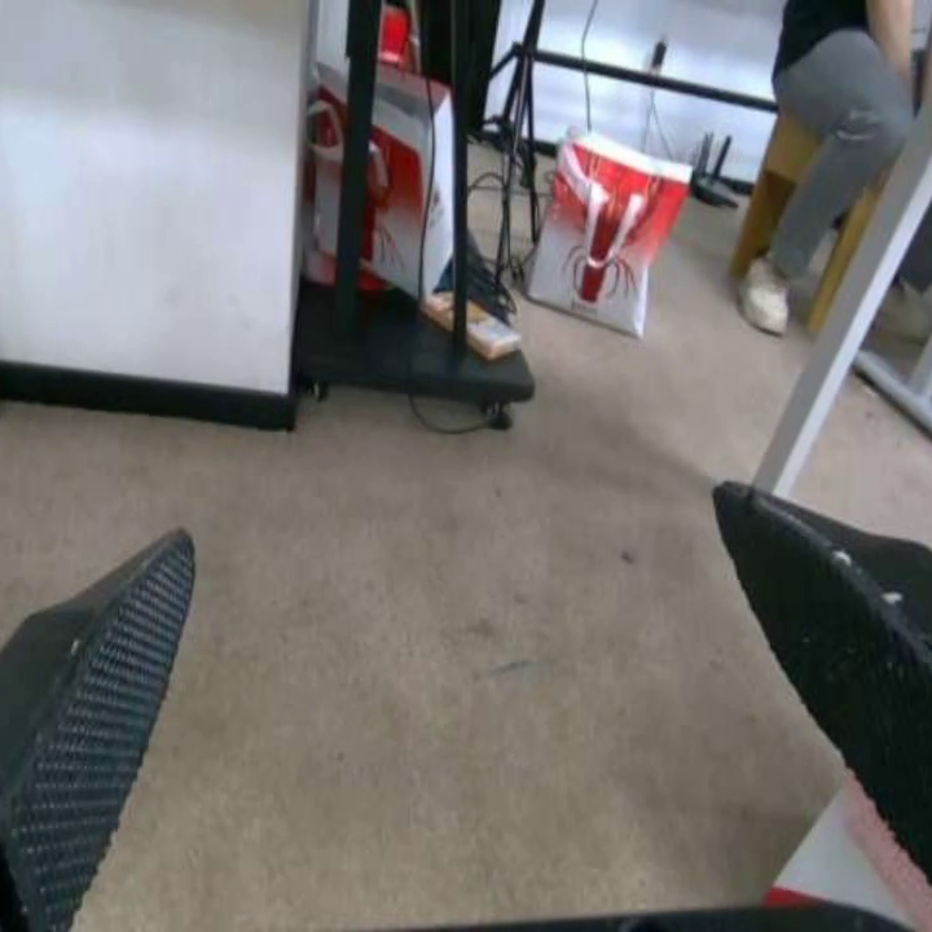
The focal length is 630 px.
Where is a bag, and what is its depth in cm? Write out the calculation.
Pixel: (615, 202)
Edges: (546, 213), (658, 248)
Size in pixels = sqrt((658 - 546)**2 + (248 - 213)**2) = 117 px
Real size ~ 26.0 cm
Depth = focal length * real size / size in pixels = 630 * 26.0 / 117 = 140.0 cm
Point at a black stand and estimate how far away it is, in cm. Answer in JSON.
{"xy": [369, 341], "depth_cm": 107.9}
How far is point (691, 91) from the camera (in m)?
2.58
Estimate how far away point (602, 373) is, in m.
1.34
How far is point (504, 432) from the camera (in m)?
1.10
